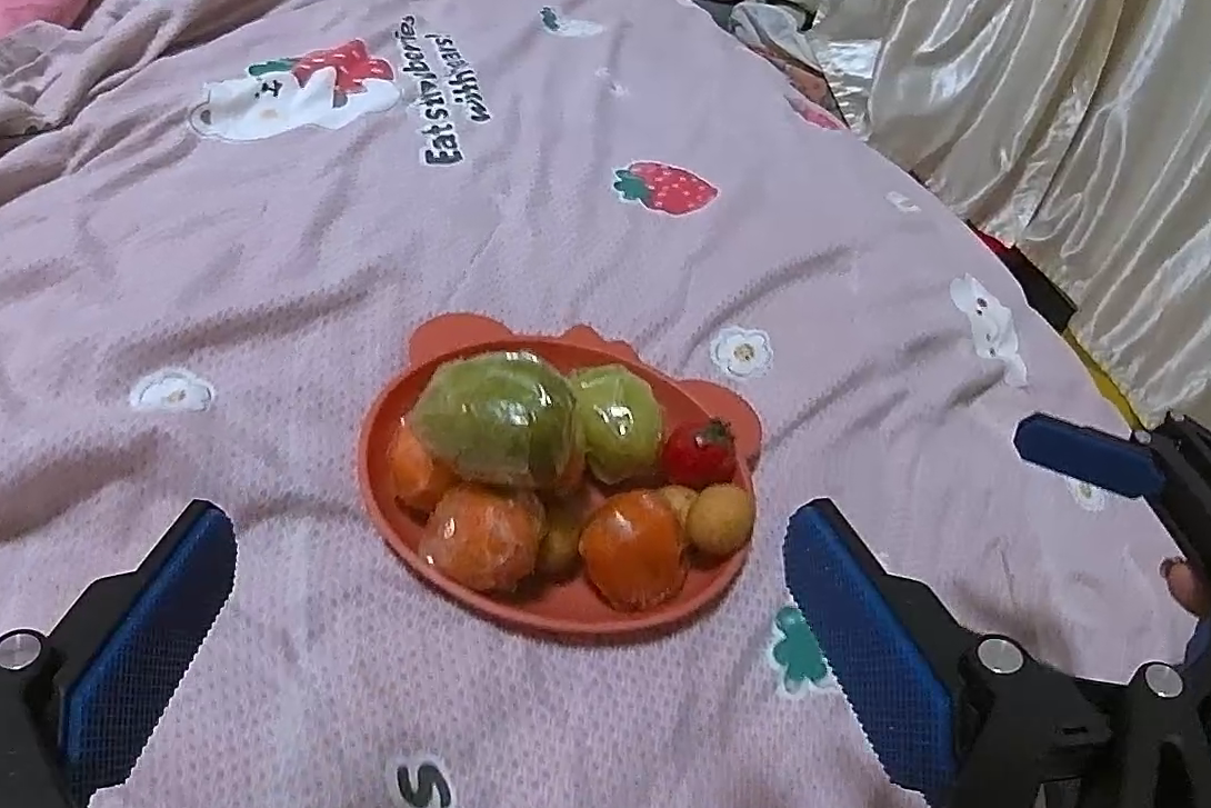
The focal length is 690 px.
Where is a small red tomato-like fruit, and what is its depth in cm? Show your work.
Location: (701, 449)
Opposite edges: (662, 460), (734, 451)
Size in the image = √((734 - 662)² + (460 - 451)²) = 73 px
Real size ≈ 2.9 cm
Depth = focal length · real size / size in the image = 690 · 2.9 / 73 = 27.4 cm
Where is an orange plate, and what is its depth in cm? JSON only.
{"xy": [552, 610], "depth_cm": 23.1}
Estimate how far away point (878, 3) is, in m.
1.29
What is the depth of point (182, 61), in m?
0.46
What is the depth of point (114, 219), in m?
0.32
